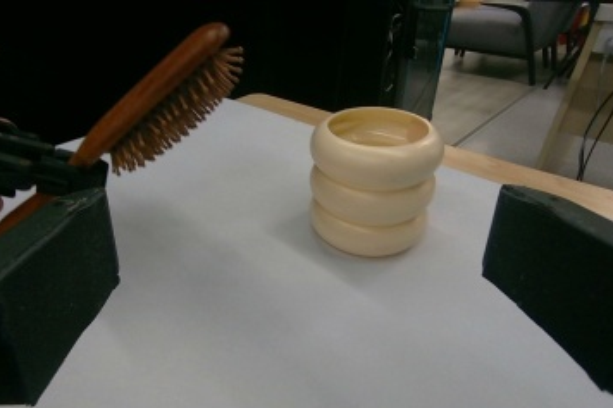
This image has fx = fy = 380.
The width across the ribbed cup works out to 9.7 centimetres.
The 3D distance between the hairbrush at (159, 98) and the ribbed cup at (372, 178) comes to 15.4 centimetres.
